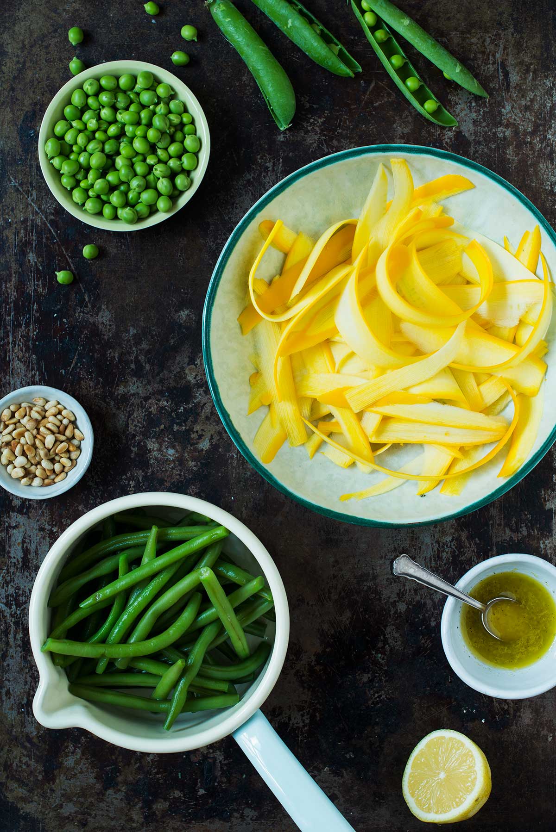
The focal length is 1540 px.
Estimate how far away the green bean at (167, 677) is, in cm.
92.3
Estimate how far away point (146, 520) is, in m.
0.96
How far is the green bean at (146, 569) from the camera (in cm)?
93.1
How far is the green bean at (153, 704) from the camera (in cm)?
93.4
